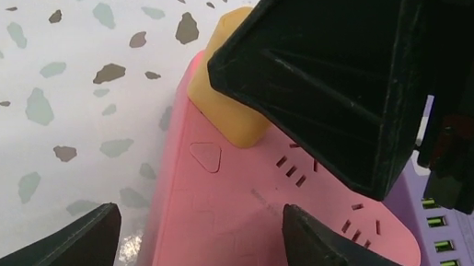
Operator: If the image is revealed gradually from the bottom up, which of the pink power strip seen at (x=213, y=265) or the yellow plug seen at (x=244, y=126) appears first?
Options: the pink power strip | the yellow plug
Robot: the pink power strip
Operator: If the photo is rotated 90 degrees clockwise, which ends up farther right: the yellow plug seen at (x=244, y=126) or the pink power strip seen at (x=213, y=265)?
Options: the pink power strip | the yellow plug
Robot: the yellow plug
